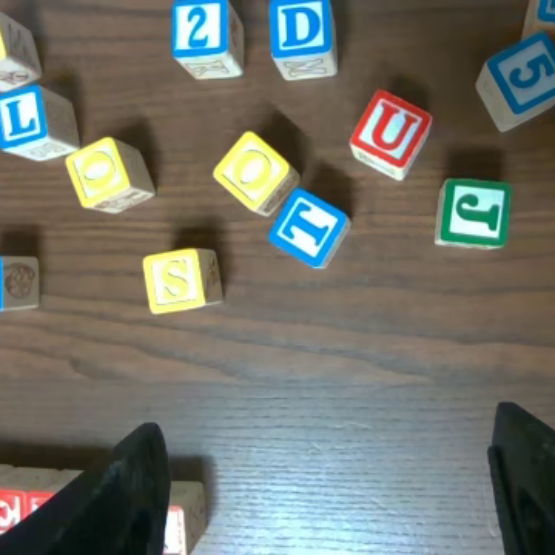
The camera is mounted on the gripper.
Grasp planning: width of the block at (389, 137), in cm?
3.1 cm.

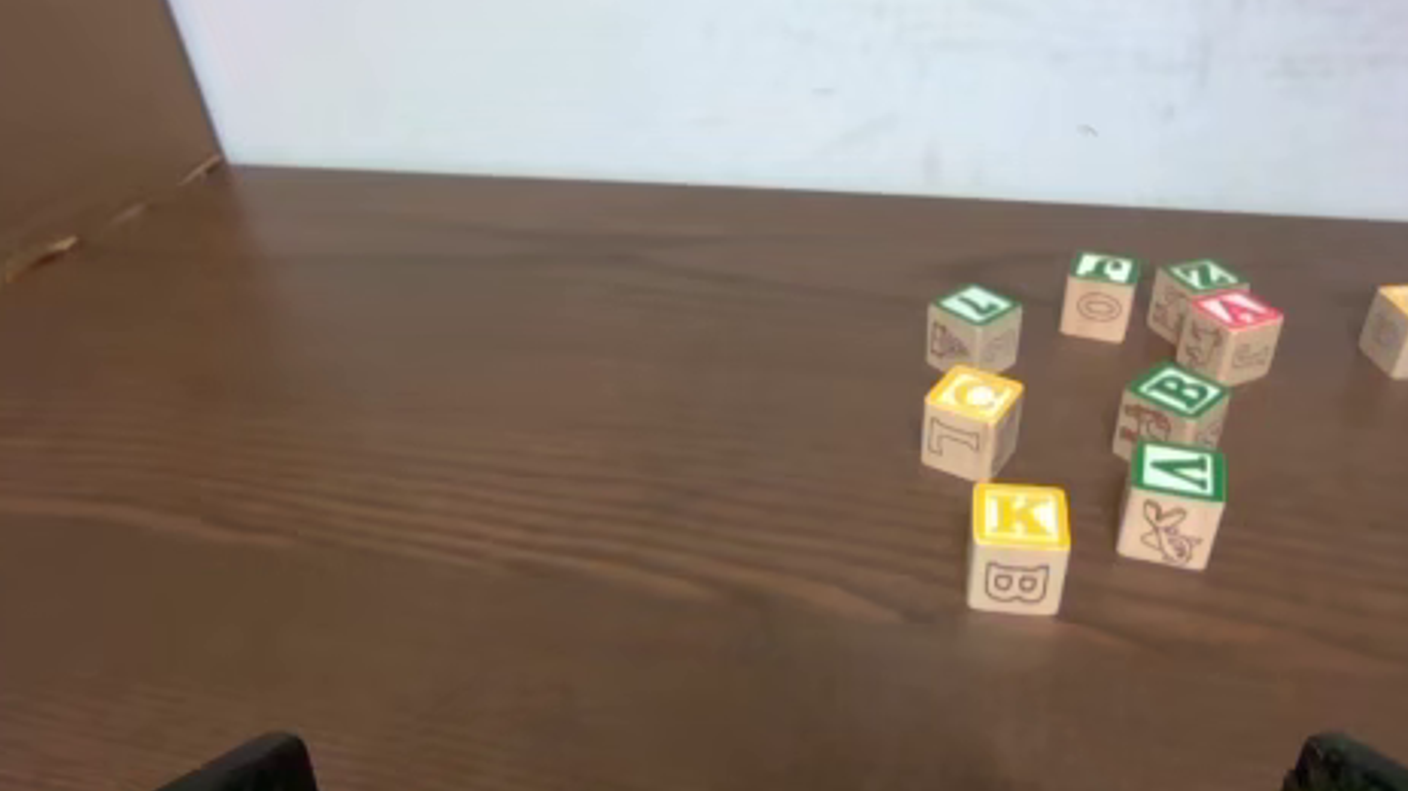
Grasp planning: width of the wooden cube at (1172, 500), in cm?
3.1 cm.

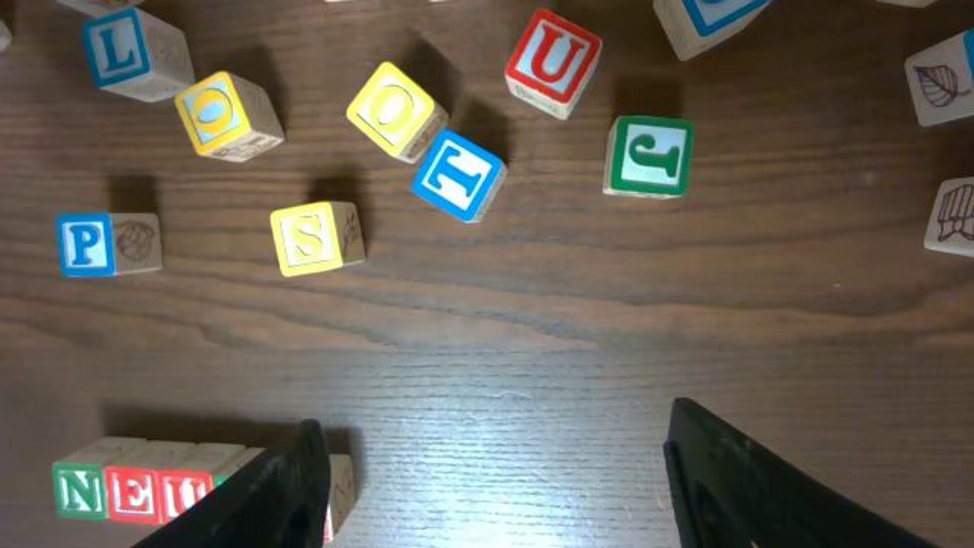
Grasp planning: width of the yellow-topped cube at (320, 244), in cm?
3.9 cm.

